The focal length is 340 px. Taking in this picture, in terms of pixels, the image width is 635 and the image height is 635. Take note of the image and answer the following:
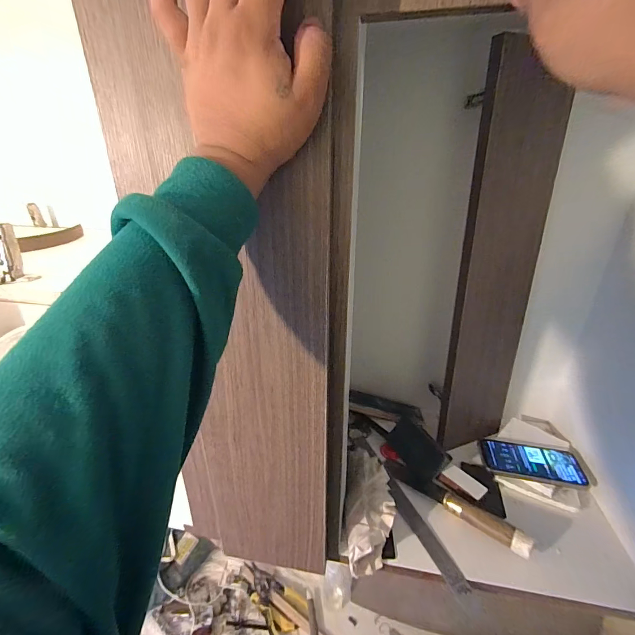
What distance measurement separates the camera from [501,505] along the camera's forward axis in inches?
23.60

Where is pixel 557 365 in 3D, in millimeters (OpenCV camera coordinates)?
(504, 101, 727)

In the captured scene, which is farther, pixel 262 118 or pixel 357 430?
pixel 357 430

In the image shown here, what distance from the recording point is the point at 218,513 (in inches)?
19.50

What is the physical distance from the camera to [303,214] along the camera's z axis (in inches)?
11.47

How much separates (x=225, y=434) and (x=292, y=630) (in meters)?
0.855

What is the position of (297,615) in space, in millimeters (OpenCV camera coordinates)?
(-57, 823, 946)

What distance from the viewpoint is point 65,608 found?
0.446 feet

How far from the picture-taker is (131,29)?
25.8 centimetres

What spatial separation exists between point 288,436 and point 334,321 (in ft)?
0.509

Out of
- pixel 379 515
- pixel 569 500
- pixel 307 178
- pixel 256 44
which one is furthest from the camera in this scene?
pixel 569 500

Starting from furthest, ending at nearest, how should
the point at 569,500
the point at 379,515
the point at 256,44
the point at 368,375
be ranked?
the point at 368,375 → the point at 569,500 → the point at 379,515 → the point at 256,44

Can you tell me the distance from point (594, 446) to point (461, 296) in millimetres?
366

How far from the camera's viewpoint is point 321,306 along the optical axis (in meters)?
0.325

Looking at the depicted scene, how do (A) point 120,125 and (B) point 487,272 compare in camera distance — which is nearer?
(A) point 120,125

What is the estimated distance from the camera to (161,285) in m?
0.192

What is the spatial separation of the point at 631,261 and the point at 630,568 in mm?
470

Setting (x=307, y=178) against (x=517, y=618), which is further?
(x=517, y=618)

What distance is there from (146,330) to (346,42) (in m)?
0.250

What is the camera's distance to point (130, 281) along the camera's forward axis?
18.5 centimetres

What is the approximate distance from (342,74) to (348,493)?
569 millimetres

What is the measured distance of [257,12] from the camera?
0.196 meters

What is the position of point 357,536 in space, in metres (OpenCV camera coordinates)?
(0.058, 0.321, 0.502)
